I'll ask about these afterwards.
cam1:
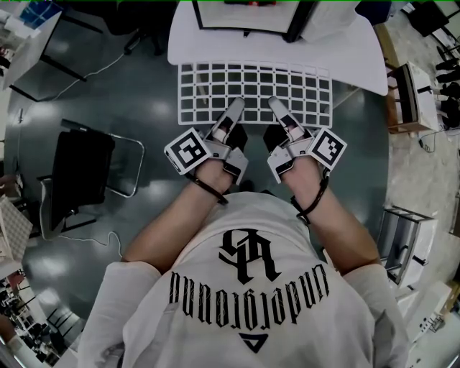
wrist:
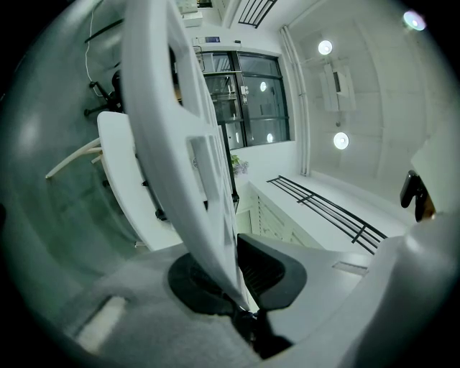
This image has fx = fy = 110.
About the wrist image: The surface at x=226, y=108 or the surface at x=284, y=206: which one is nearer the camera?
surface at x=284, y=206
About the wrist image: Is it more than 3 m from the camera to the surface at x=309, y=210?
nope
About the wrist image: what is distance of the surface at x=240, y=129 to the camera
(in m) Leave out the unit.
3.07
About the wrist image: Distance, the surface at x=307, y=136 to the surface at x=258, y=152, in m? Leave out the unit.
1.79
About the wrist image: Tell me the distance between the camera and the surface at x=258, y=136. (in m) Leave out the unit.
3.27
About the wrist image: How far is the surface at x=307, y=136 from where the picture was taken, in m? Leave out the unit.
3.03
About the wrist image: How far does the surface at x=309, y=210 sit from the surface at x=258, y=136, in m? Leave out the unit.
2.53
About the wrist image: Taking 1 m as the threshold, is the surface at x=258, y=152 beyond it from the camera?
yep
